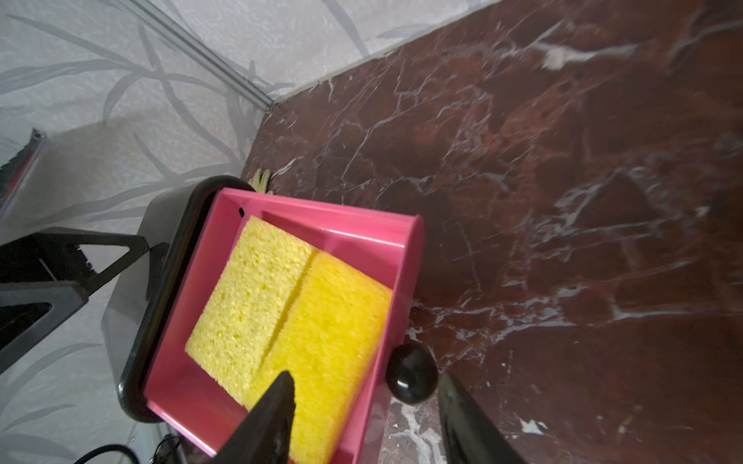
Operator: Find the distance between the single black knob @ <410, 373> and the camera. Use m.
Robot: 0.140
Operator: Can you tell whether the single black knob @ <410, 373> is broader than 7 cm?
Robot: No
